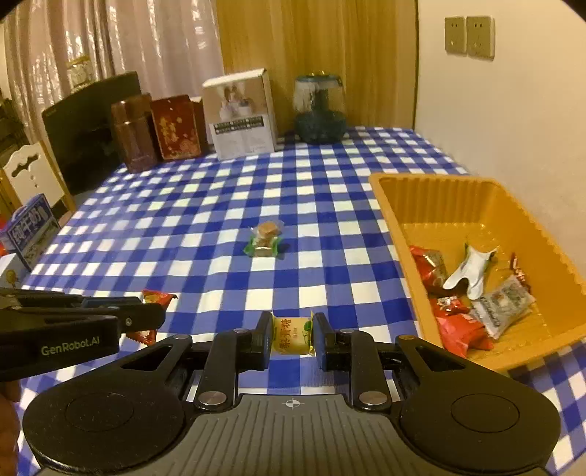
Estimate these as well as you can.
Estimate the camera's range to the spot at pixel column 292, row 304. about 0.275 m
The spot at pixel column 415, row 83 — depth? about 0.596 m
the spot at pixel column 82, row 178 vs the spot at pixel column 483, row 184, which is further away the spot at pixel column 82, row 178
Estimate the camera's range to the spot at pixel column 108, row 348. about 0.104 m
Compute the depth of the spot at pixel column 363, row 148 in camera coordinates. about 0.576 m
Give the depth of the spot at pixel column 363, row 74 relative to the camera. about 0.589 m
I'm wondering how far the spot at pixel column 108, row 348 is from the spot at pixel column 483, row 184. about 0.448 m
